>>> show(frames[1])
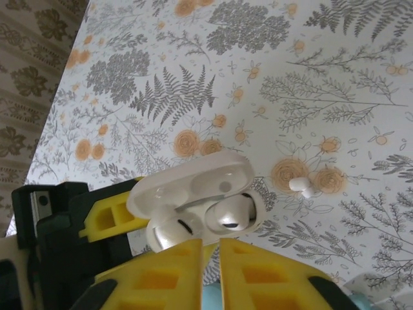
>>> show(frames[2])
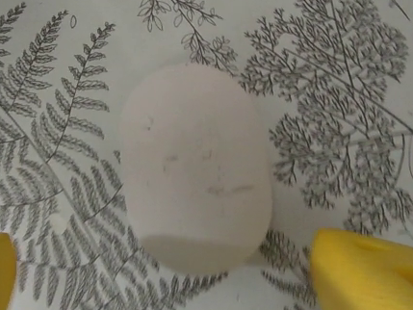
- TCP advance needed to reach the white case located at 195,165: 4 cm.
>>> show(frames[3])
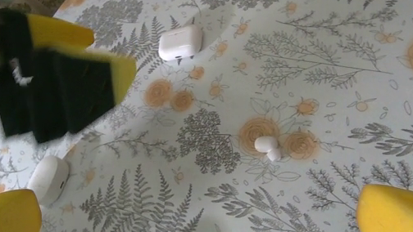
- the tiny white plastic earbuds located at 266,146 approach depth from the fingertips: 17 cm.
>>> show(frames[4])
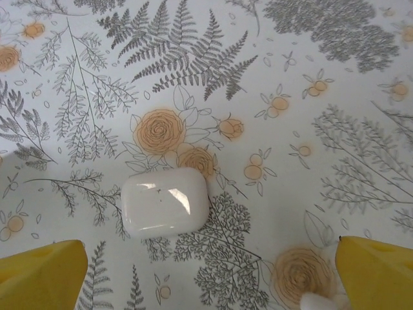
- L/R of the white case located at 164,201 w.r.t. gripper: Left.
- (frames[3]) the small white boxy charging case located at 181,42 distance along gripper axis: 32 cm.
